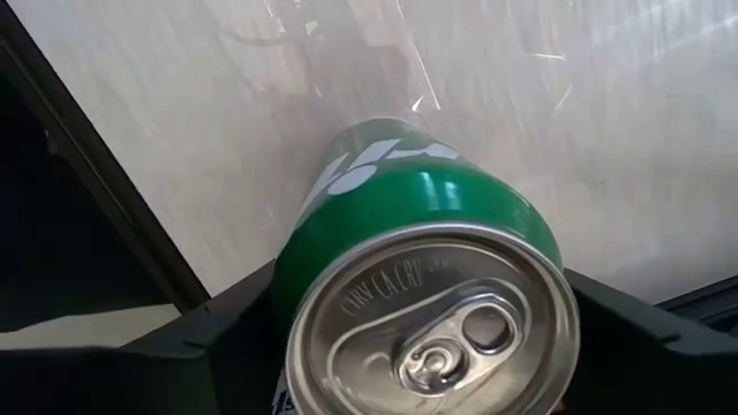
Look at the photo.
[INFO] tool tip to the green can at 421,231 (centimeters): 4.7
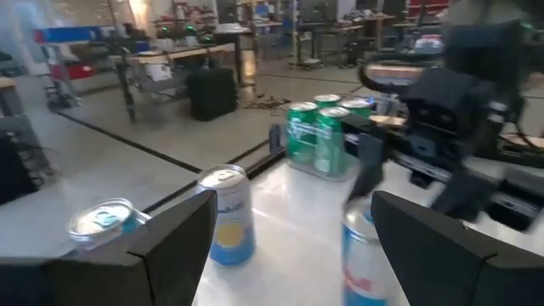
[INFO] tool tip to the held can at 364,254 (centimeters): 14.3
